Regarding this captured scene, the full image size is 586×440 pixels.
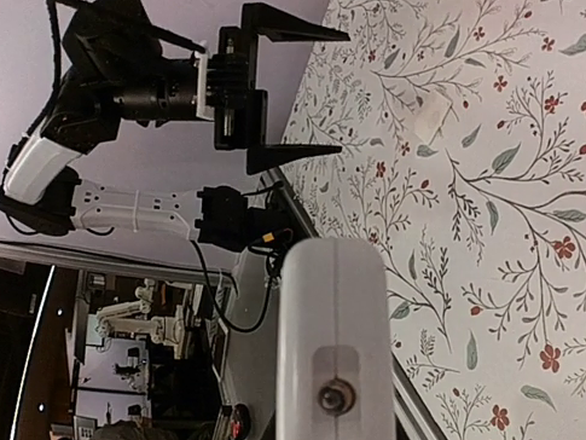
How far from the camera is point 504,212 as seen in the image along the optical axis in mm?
281

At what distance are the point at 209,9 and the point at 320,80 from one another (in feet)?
0.815

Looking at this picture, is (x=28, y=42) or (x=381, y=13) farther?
(x=28, y=42)

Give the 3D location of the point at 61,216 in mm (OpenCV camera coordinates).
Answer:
(-329, -2, 523)

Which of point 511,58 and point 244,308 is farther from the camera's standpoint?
point 244,308

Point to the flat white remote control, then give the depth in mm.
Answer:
(334, 378), 52 mm

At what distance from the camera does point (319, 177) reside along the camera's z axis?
1.950ft

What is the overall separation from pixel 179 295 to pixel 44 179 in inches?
42.69

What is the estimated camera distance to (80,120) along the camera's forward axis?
341 millimetres

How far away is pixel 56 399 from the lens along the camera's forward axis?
4.002m

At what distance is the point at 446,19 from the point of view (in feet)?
1.195

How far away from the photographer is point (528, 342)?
243 millimetres

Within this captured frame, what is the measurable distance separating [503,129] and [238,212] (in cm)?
41.0

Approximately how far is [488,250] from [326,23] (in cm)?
52.3

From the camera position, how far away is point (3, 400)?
359.5 centimetres

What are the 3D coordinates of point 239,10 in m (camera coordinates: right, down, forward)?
(-0.102, -0.377, 0.679)

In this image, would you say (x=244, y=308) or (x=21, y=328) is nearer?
(x=244, y=308)

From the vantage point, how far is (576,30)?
0.223 m
